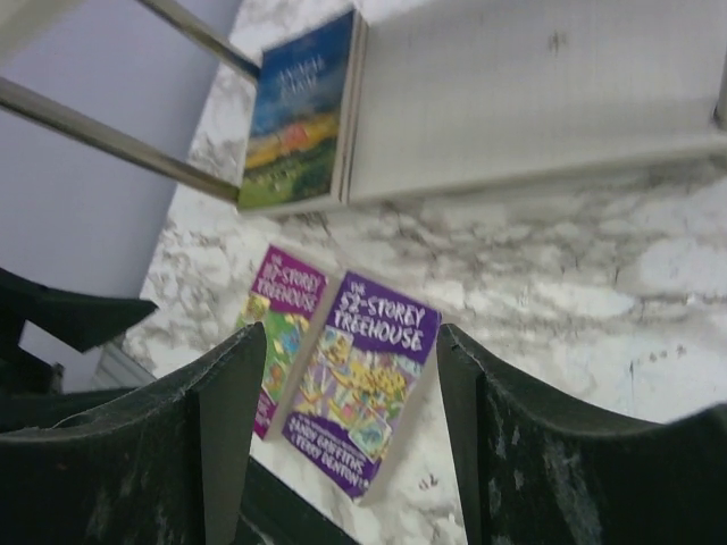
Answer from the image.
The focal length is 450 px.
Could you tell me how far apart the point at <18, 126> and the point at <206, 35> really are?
33 centimeters
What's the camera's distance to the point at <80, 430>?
7 centimeters
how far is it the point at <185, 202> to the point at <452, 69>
50 centimeters
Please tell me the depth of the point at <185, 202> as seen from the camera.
73 centimeters
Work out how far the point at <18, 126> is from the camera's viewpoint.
61 centimeters
